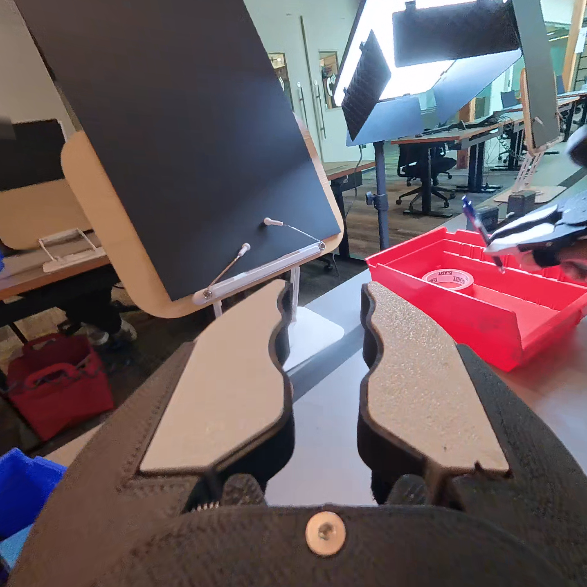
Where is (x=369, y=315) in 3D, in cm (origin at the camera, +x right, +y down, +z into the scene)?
(2.5, 0.7, 10.4)

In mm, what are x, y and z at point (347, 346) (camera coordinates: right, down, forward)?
(93, 90, 540)

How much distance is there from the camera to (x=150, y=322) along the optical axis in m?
2.433

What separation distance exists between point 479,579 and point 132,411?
2.81 inches

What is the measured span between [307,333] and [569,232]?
40.5 centimetres

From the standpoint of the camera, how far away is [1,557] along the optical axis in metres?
0.293

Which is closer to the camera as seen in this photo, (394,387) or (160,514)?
(160,514)

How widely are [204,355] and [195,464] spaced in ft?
0.105

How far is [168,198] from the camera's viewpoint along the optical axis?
439mm

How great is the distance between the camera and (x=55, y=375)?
5.016ft

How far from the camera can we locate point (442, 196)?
11.813 ft

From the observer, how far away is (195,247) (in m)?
0.445

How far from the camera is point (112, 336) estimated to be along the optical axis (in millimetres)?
2153

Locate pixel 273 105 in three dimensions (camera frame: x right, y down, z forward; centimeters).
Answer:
(-2.7, -28.6, 52.5)

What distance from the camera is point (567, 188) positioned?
106.9cm

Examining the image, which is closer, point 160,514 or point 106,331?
point 160,514

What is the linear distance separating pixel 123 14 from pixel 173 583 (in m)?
0.584

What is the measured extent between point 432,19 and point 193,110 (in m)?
0.331

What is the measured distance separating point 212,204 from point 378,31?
1.067 feet

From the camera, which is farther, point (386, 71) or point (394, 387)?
point (386, 71)

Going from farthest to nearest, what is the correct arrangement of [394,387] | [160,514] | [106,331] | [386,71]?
[106,331] > [386,71] > [394,387] > [160,514]

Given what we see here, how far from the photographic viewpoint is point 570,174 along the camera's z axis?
121.9cm

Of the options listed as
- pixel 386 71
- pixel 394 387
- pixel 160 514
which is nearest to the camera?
pixel 160 514
